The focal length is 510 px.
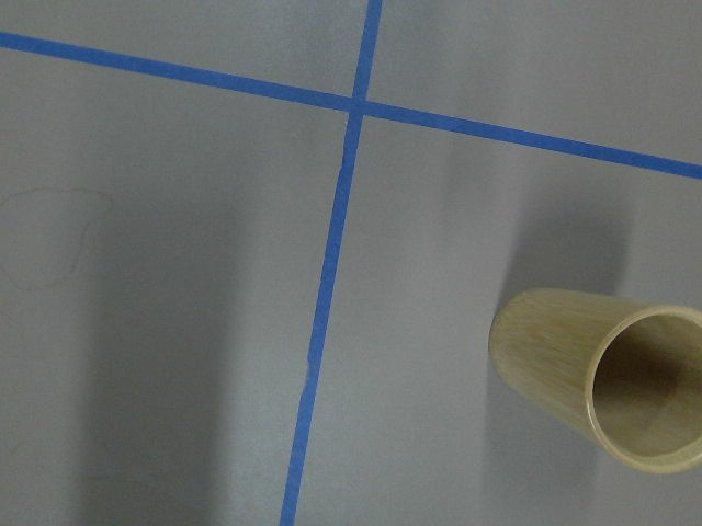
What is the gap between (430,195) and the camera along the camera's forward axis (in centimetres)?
36.1

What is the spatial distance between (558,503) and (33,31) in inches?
19.60

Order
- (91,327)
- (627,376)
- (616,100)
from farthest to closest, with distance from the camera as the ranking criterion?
(616,100)
(91,327)
(627,376)

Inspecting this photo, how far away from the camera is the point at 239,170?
0.350m

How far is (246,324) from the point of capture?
35.4cm

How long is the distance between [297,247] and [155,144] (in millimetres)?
119

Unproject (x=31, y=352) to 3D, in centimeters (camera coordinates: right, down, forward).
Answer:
(-21.8, 6.2, 34.4)

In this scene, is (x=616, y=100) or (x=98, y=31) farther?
(x=616, y=100)

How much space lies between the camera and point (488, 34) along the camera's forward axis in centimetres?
36.1

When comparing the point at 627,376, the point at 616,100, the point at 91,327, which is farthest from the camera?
the point at 616,100

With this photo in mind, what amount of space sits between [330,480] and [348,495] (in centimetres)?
1.7

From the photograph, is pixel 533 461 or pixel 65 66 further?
pixel 533 461

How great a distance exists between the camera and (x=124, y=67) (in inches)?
13.47

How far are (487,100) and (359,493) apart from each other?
0.974ft

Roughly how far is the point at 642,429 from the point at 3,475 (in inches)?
16.06

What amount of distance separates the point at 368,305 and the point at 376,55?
17.6 centimetres

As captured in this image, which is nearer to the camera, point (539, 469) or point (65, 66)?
point (65, 66)

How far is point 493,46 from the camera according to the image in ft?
1.186

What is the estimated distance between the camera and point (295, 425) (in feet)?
1.178

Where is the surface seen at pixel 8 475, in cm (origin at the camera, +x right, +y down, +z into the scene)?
(-23.5, 14.6, 34.5)

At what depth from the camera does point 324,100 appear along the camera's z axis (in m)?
0.353

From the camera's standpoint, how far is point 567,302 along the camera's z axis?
302 mm

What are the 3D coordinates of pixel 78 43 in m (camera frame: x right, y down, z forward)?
(-0.184, -0.147, 0.339)
